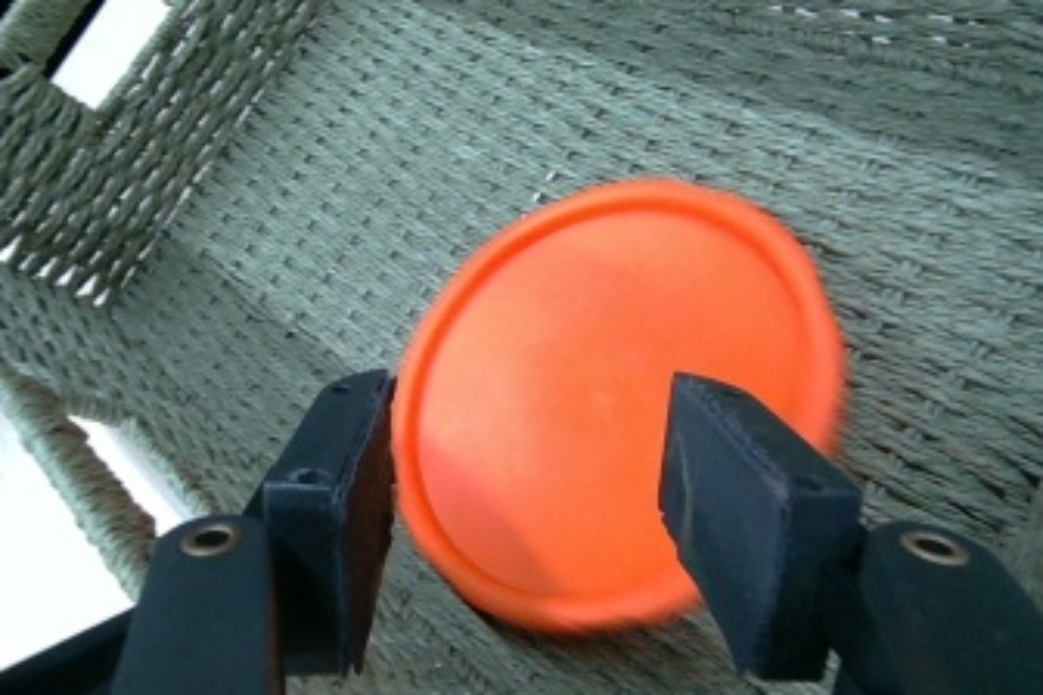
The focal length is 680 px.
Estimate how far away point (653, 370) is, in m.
0.211
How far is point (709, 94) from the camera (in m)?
0.253
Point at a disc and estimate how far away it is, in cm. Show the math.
Position in the image: (619, 398)
Opposite edges: (451, 578), (772, 219)
Apparent span = sqrt((772 - 451)**2 + (578 - 219)**2) = 482 px
Physical span ~ 14.9 cm
Depth = focal length * physical span / apparent span = 680 * 14.9 / 482 = 21.0 cm
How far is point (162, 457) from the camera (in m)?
0.222
